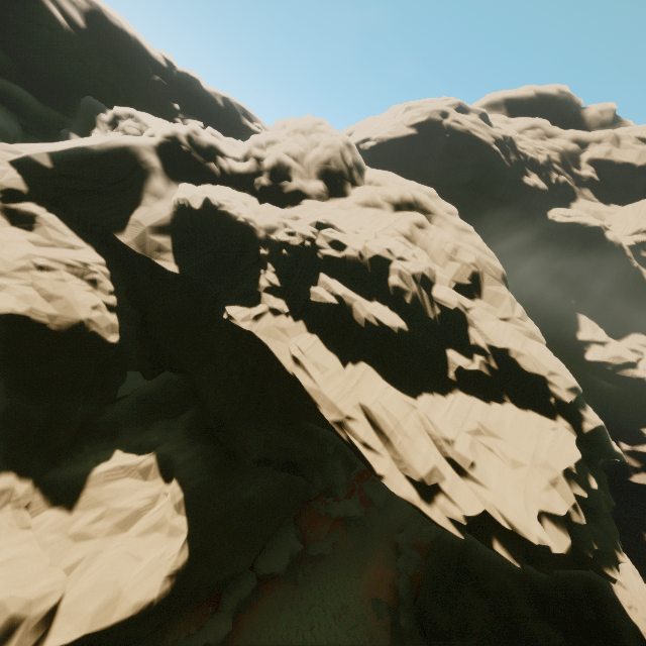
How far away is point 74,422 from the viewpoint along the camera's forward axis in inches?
596

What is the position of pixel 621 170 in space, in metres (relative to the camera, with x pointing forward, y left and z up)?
(64.88, -59.91, 30.71)

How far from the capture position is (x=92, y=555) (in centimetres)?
1266

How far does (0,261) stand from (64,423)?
25.7 ft

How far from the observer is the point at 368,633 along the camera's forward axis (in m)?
20.3

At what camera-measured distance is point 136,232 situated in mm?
19641

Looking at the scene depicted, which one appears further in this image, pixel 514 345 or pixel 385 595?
pixel 385 595

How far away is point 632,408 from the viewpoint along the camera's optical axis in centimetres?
4600

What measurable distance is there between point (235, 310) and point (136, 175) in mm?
12419

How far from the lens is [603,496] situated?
50.3 feet

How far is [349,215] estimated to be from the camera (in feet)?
75.5

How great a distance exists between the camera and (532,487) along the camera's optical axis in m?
13.1

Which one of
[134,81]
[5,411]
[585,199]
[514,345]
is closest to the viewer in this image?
[5,411]

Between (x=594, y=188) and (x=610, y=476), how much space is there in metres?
54.9

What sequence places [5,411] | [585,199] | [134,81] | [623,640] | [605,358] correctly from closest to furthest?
[5,411] < [623,640] < [134,81] < [605,358] < [585,199]

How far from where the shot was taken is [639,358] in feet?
153

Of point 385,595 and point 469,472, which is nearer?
point 469,472

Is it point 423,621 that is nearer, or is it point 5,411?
point 5,411

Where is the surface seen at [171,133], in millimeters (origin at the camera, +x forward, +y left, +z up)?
(23859, 11221, 13980)

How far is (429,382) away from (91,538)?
1603 centimetres

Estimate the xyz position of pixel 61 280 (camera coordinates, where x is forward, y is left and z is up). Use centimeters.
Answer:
(1606, 1303, 213)

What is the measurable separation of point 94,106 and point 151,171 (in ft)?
60.5

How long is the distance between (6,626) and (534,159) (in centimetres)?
8520
